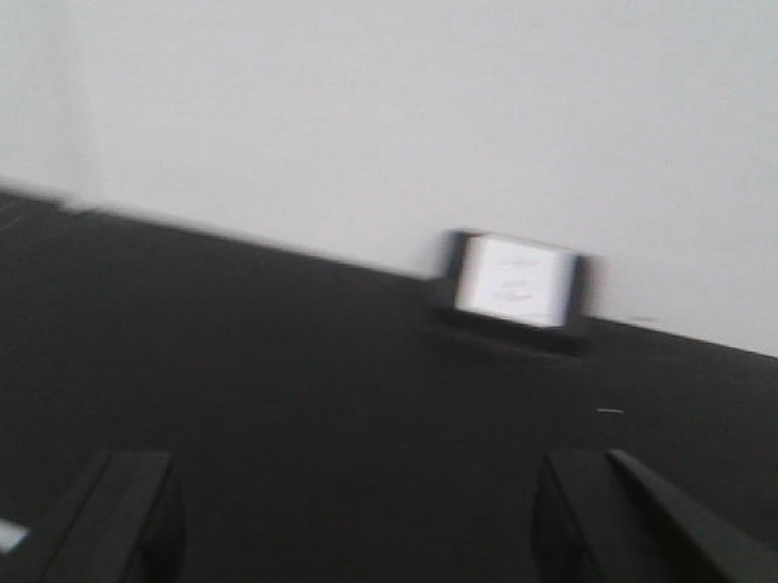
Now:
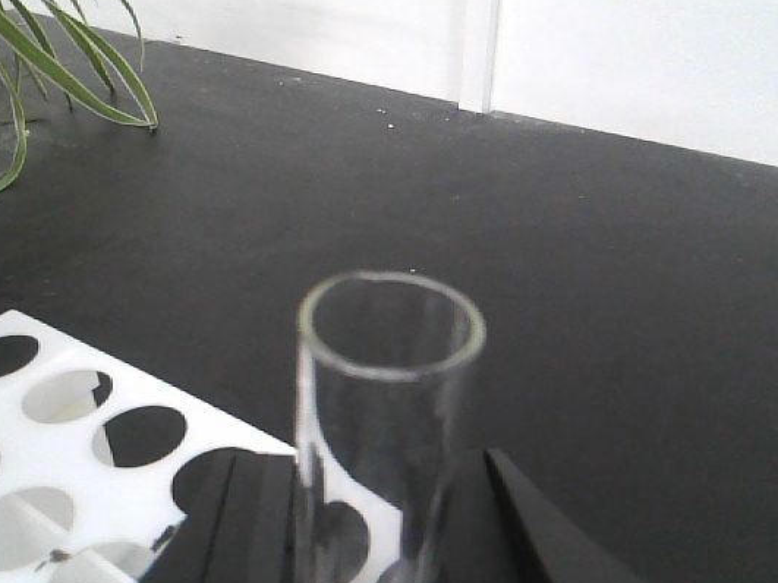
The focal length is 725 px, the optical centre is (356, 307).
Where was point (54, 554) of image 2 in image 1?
out of view
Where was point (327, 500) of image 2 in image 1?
out of view
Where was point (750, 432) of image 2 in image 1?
[195, 419]
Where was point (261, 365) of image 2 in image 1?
out of view
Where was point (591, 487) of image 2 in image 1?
[88, 467]
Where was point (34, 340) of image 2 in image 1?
out of view
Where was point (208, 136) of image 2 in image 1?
out of view
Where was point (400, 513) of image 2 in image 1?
out of view
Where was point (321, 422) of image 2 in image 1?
moved
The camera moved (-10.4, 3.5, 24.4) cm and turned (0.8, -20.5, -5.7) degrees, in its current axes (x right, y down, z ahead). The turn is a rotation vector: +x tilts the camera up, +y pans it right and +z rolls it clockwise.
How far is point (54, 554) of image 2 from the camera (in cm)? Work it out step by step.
Match in image 1: out of view, so can't triangulate
Depth ≈ 15.9 cm
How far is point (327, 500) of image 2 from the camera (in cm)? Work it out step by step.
Match in image 1: out of view, so can't triangulate
Depth ≈ 9.2 cm
